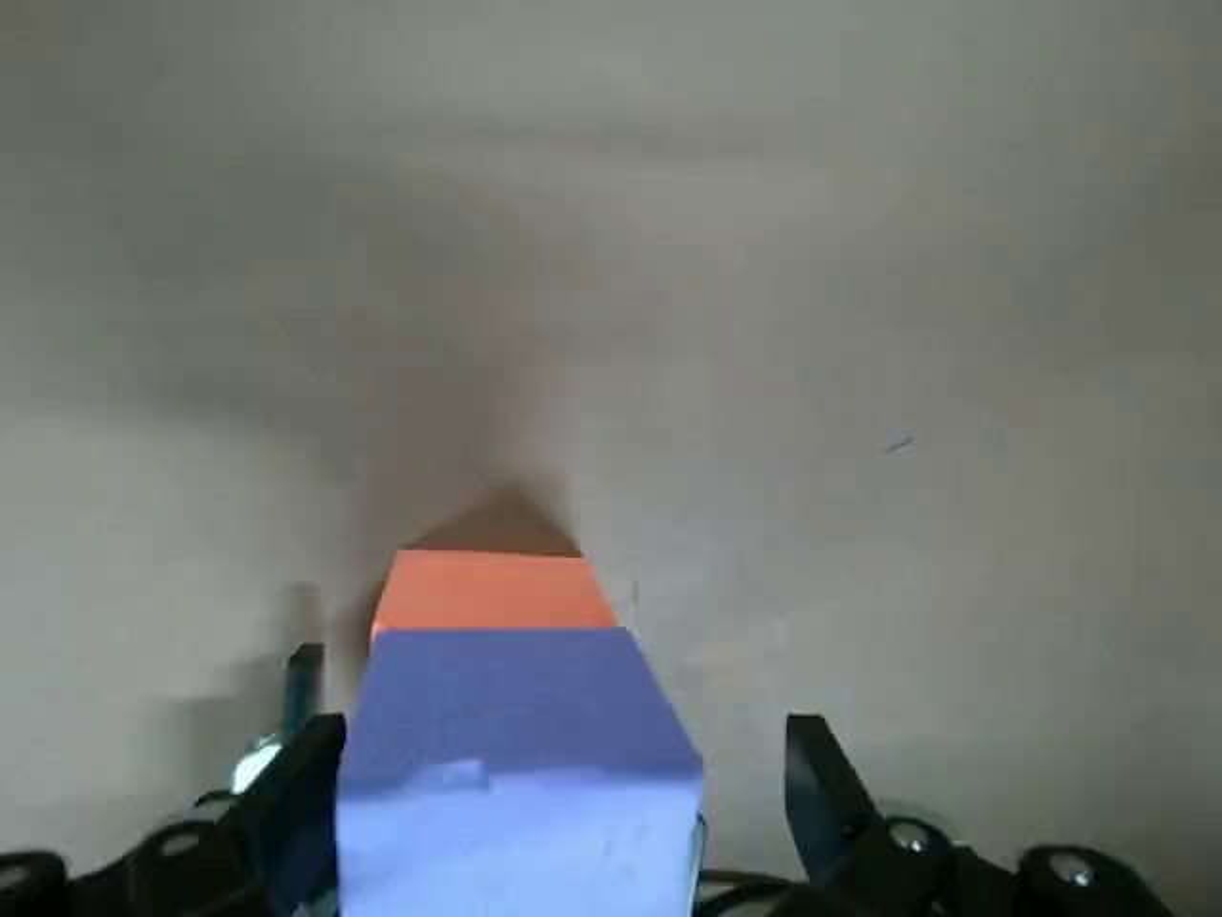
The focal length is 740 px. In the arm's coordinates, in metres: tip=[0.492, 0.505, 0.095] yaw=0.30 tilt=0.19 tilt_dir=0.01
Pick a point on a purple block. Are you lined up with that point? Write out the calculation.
Purple block: pixel (518, 725)
Spot straight below the gripper: (573, 720)
Offset right in the picture ≈ -0.013 m
Offset up in the picture ≈ 0.018 m
Picture right, in the arm's axes = (cos(yaw), sin(yaw)) = (cos(0.30), sin(0.30)) = (0.955, 0.296)
Picture up, in the arm's axes = (-sin(yaw), cos(yaw)) = (-0.296, 0.955)
Move = offset right * picture right + offset up * picture up = -0.013 * (0.955, 0.296) + 0.018 * (-0.296, 0.955) = (-0.018, 0.013) m
Target = tip + move = (0.492, 0.505) + (-0.018, 0.013) = (0.474, 0.518) m
Length of the move = sqrt((-0.018)^2 + 0.013^2) = 0.022 m
Lined up (within 0.02 m)? 0.022 >= 0.02, so no
